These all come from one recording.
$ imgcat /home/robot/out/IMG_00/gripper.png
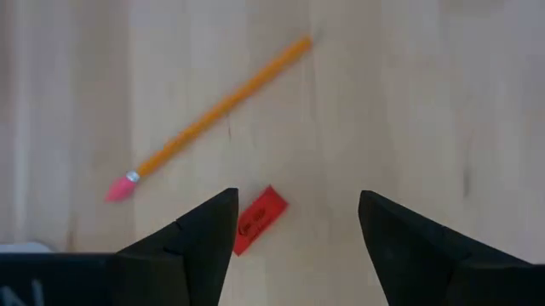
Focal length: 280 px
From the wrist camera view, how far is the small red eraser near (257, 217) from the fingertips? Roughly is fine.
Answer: Around 9 centimetres
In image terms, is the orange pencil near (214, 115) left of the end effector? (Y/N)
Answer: Y
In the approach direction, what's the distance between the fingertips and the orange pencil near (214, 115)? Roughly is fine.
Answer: Around 10 centimetres
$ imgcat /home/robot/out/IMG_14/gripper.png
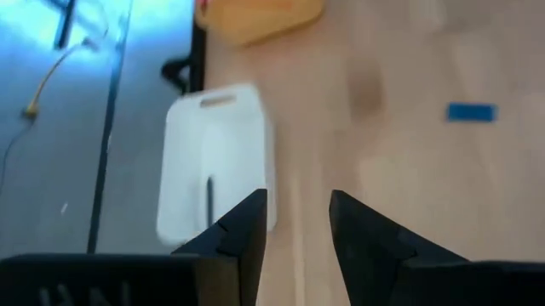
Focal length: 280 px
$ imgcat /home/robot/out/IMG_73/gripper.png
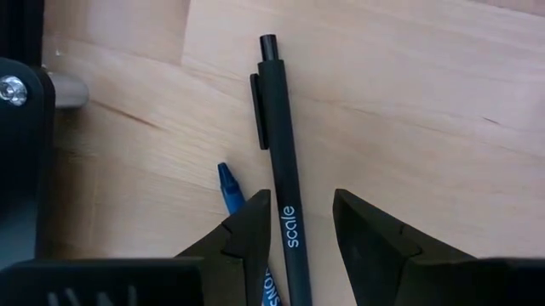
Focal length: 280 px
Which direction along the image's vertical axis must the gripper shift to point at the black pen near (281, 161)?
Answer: Up
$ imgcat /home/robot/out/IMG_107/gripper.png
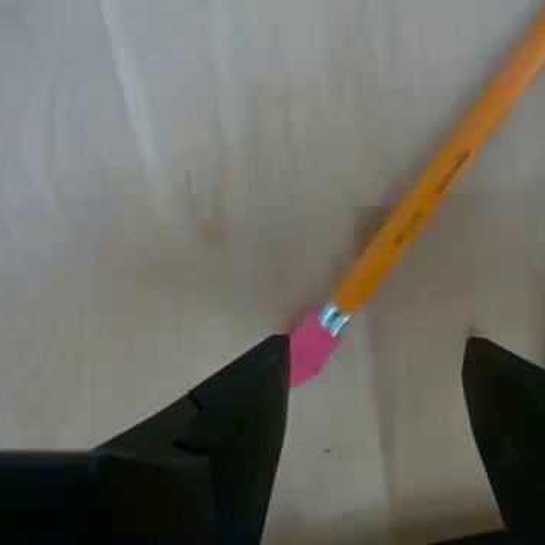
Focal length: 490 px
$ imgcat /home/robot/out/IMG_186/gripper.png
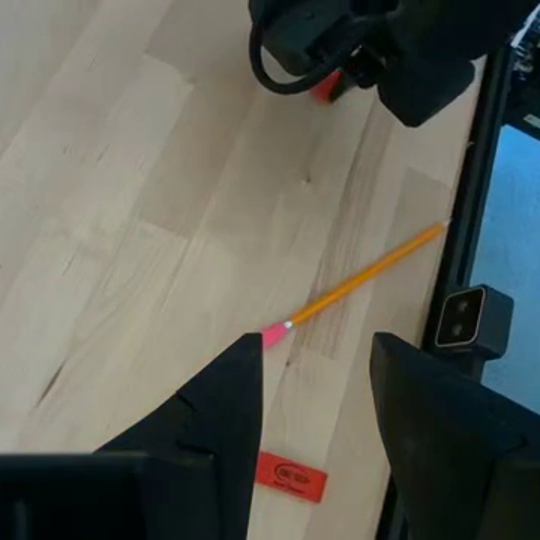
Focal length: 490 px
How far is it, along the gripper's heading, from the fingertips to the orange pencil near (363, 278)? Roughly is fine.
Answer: Around 25 centimetres
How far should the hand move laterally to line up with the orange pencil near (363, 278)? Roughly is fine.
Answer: Right 6 centimetres
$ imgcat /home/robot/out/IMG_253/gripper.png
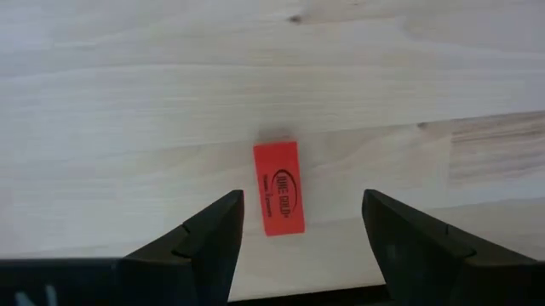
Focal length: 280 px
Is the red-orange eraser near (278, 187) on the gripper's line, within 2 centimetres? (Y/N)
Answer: Y
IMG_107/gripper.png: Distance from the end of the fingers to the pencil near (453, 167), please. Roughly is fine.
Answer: Around 5 centimetres
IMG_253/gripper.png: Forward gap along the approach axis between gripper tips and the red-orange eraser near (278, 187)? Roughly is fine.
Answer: Around 2 centimetres
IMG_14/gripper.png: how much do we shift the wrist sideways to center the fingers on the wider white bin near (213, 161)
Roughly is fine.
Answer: Left 11 centimetres
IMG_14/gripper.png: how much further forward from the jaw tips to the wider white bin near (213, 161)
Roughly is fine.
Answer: Around 31 centimetres
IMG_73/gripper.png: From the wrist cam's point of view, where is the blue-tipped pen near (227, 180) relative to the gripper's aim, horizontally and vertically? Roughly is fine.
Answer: Left 3 centimetres and up 1 centimetre
